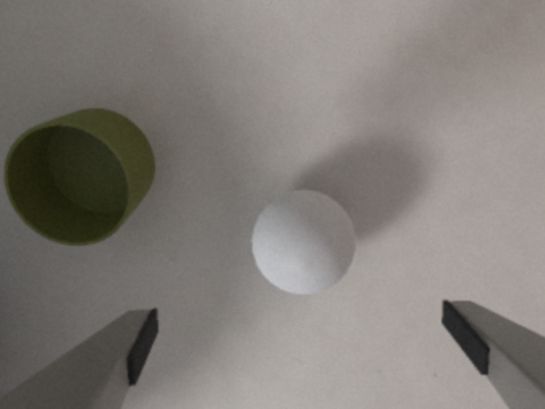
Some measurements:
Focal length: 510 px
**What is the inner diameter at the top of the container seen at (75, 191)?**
4.5 centimetres

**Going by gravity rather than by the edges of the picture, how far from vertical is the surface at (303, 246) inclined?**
70°

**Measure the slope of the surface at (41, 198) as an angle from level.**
89°

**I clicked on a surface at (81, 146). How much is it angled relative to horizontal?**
0°

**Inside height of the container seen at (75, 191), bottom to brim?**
2.9 centimetres

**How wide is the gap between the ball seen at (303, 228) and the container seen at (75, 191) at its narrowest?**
4.5 centimetres

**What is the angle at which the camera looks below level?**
69°

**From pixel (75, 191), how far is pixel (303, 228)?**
10.2 centimetres

